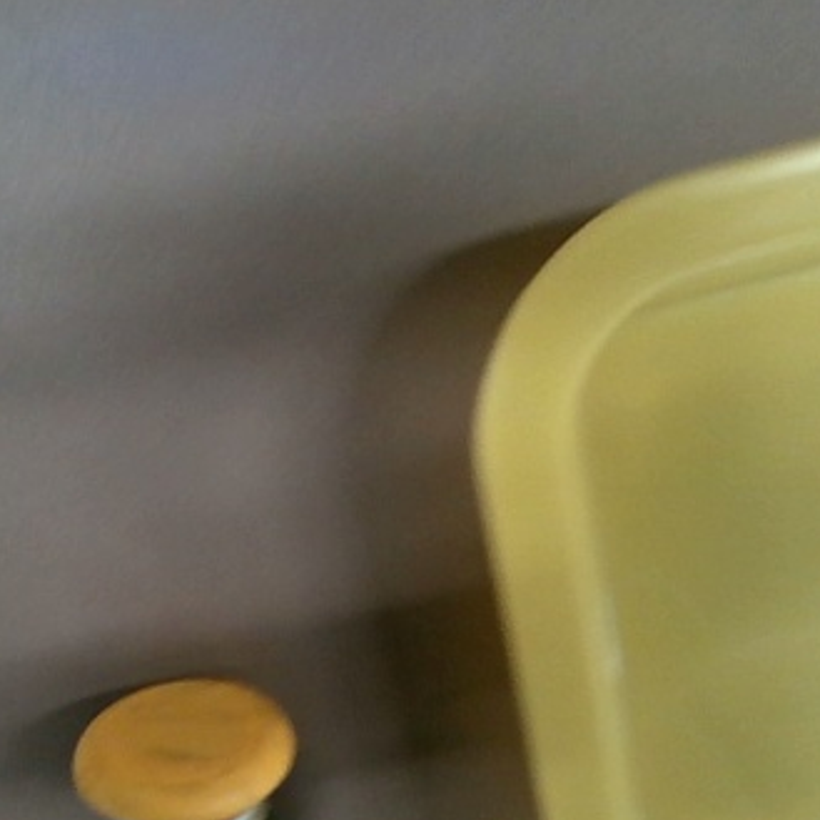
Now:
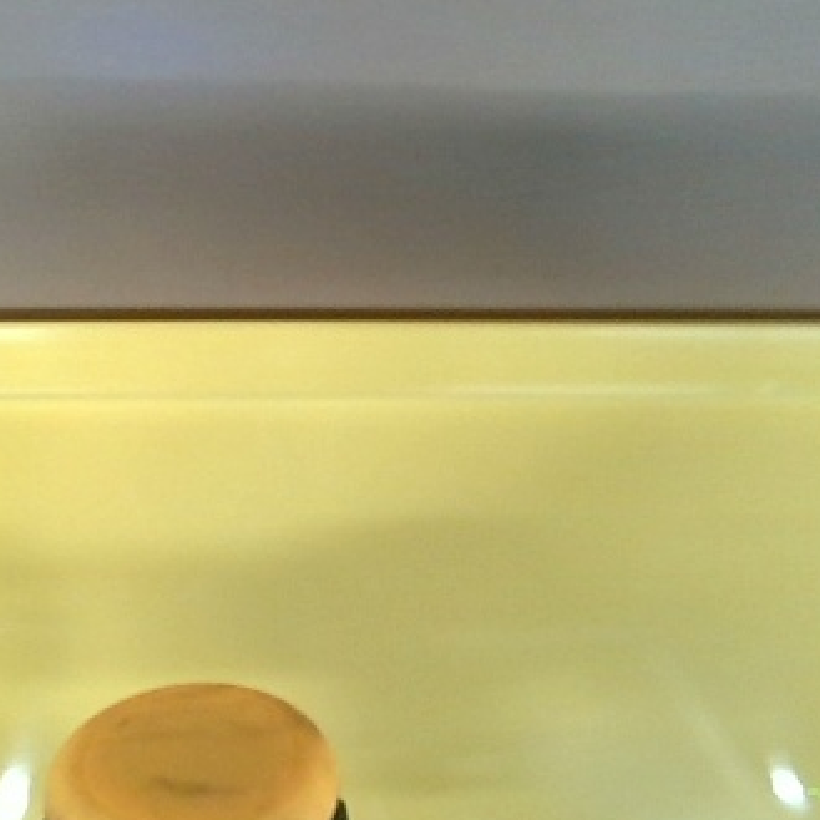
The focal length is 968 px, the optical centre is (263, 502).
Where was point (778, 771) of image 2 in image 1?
out of view
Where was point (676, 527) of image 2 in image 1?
out of view
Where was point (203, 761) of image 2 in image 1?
moved
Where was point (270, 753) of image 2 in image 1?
moved
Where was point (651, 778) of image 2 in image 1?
out of view
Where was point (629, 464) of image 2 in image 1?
out of view
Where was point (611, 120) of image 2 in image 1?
out of view
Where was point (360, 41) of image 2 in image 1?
out of view
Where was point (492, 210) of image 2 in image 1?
out of view
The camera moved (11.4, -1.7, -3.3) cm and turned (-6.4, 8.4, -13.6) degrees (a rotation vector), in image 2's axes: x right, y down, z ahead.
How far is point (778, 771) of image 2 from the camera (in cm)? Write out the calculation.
Match in image 1: out of view, so can't triangulate
Depth by eye ≈ 27.4 cm
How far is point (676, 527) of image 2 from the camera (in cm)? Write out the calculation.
Match in image 1: out of view, so can't triangulate
Depth by eye ≈ 23.5 cm
